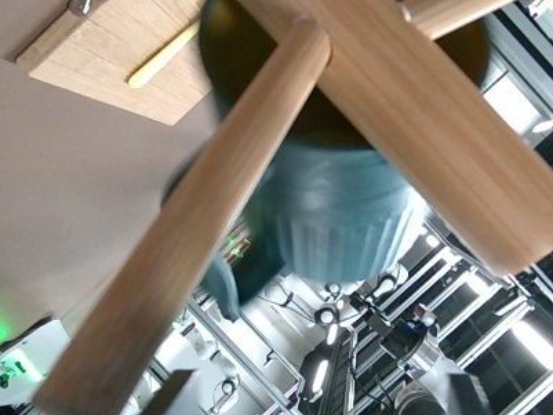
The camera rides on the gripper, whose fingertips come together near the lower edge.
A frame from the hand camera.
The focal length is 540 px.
Estimate the gripper-frame move that brings the fingertips to the cutting board near [87, 55]. A rough figure will do.
Answer: 9 in left / 7 in up / 12 in forward.
